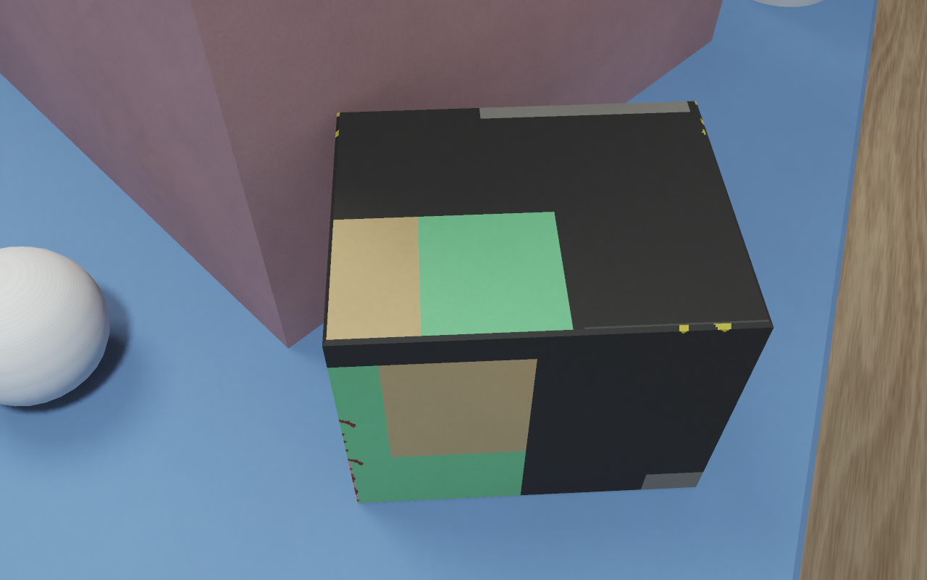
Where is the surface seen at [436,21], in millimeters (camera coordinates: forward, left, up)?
(200, 6, 63)

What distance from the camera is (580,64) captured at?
0.854 ft

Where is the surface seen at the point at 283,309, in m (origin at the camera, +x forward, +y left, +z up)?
(0.222, 0.047, -0.005)

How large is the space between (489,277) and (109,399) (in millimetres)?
120

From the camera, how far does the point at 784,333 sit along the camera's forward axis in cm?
23.7

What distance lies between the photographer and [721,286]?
161 mm

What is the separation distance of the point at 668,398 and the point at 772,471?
0.183 feet

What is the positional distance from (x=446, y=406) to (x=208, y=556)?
0.237 feet

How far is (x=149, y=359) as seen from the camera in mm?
231

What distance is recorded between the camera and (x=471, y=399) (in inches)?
6.69

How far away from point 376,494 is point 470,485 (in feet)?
0.07

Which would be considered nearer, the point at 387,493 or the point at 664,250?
the point at 664,250

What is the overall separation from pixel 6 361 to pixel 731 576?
17.3 cm

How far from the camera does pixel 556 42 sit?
24.3cm

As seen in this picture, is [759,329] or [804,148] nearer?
[759,329]

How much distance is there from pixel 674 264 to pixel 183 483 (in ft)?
0.42

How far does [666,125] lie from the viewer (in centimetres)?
18.9

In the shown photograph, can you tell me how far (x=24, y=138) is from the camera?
0.941 feet

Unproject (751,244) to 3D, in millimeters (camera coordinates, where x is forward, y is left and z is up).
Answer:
(257, -87, 14)

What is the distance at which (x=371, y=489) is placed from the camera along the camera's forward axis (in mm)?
199

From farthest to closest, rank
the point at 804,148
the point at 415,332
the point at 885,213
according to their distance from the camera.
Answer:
1. the point at 885,213
2. the point at 804,148
3. the point at 415,332

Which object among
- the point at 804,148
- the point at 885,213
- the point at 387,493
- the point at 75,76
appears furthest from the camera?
the point at 885,213

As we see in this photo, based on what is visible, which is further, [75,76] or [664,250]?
[75,76]
